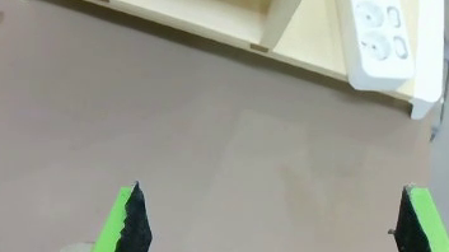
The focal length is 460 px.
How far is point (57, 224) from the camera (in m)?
0.453
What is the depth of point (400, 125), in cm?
58.8
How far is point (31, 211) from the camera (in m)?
0.451
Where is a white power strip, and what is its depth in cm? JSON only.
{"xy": [370, 10], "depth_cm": 54.0}
